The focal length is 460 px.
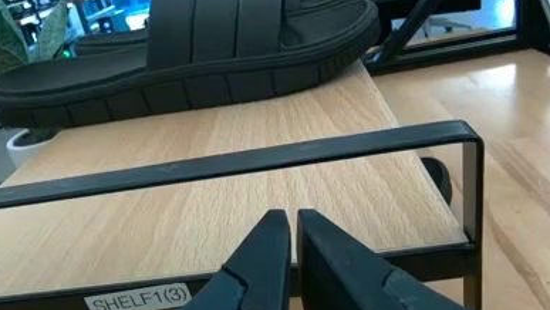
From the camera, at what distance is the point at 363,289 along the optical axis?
6.8 cm

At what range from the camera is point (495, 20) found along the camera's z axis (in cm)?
86.7

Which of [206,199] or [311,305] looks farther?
[206,199]

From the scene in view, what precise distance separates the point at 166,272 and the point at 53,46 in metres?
0.47

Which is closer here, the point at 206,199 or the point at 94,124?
the point at 206,199

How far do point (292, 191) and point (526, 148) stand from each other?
1.275ft

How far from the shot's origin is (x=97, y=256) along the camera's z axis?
0.480ft

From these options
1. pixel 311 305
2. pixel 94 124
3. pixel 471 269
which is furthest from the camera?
pixel 94 124

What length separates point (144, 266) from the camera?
13.9 cm

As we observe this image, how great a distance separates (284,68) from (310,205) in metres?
0.14

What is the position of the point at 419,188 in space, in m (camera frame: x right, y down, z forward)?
(0.047, 0.011, 0.155)

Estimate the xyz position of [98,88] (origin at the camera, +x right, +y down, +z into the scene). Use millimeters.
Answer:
(-111, -42, 282)

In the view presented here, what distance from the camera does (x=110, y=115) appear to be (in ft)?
0.96

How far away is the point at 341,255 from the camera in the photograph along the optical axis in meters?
0.08

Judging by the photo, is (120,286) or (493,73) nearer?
(120,286)

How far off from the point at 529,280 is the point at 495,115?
10.89 inches

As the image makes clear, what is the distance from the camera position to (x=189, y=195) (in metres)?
0.17

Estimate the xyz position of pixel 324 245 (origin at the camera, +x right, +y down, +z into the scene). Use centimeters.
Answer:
(0.9, 1.6, 8.5)

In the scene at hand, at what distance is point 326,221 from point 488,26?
852 mm

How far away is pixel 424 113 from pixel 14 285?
52.8 centimetres

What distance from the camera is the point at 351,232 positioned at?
0.14 metres

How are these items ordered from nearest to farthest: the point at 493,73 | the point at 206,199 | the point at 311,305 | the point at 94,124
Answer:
the point at 311,305 < the point at 206,199 < the point at 94,124 < the point at 493,73

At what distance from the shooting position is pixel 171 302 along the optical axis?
13.3cm
